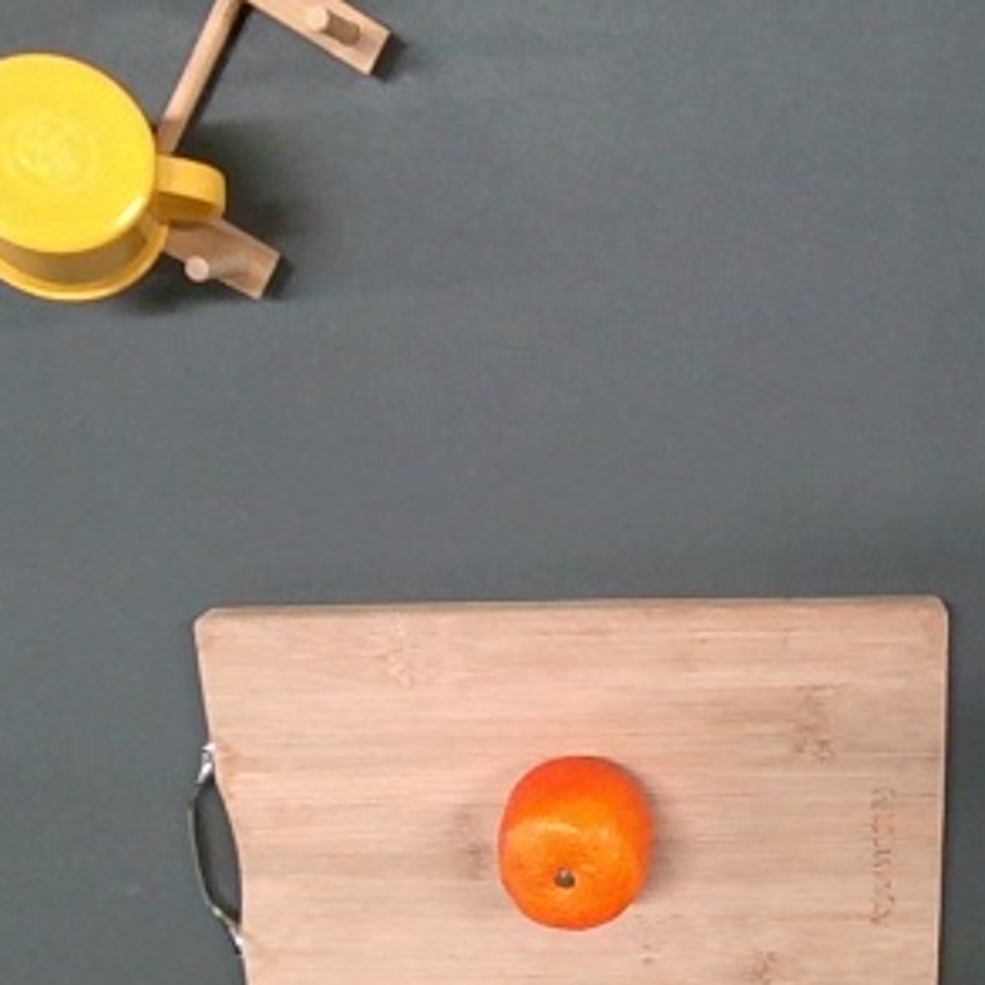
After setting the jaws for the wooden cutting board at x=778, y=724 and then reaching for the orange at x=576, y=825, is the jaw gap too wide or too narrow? too wide
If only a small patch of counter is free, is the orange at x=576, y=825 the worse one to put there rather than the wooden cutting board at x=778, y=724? no
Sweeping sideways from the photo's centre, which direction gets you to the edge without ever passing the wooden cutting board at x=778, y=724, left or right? left
